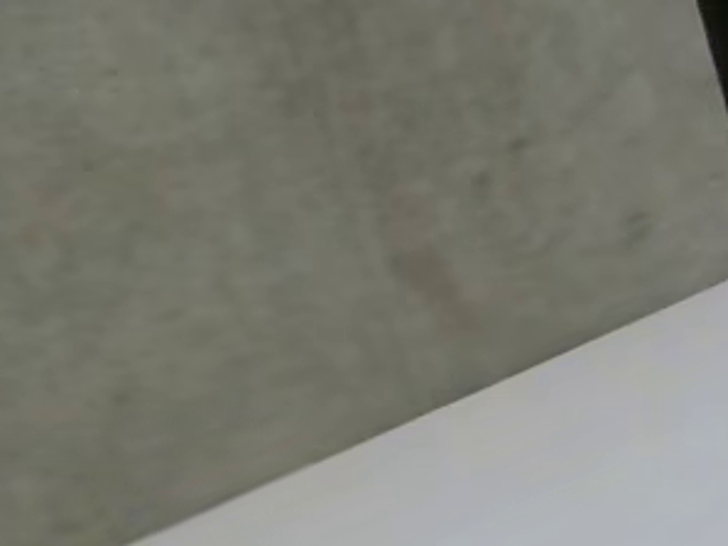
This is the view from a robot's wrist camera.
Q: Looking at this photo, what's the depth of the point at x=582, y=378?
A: 70.3 cm
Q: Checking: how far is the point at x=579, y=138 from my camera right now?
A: 76.1 cm
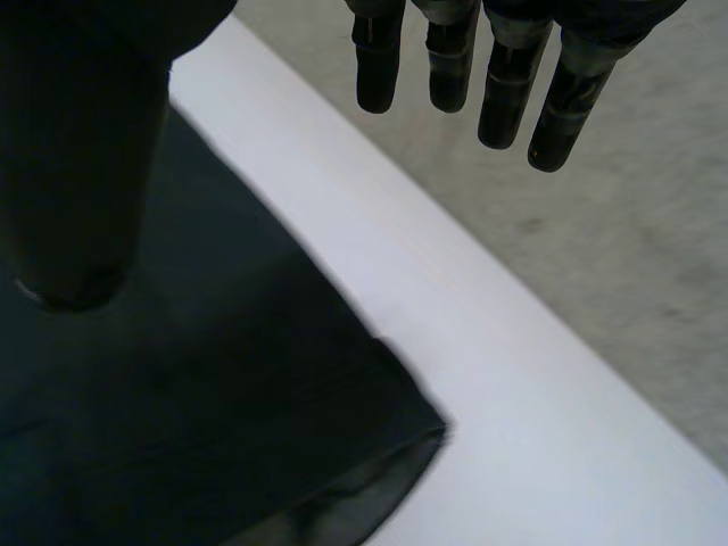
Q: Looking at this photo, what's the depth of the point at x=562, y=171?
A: 59.1 cm
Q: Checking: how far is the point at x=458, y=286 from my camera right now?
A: 55.7 cm
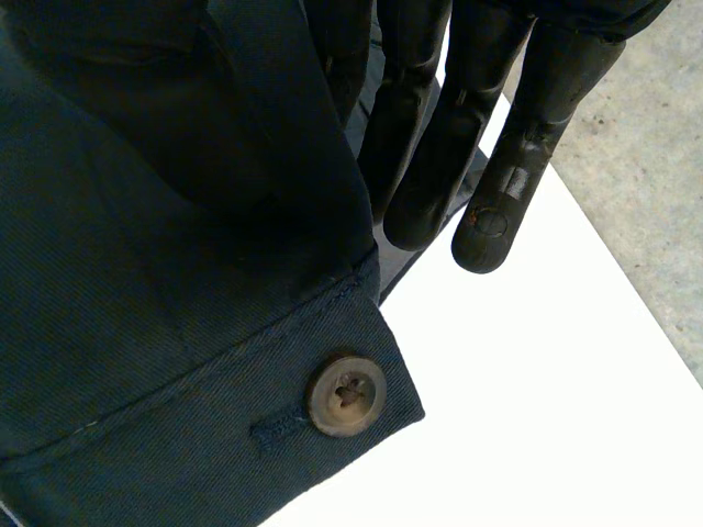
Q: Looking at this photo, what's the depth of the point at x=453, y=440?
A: 34.2 cm
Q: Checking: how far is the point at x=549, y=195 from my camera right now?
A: 53.9 cm
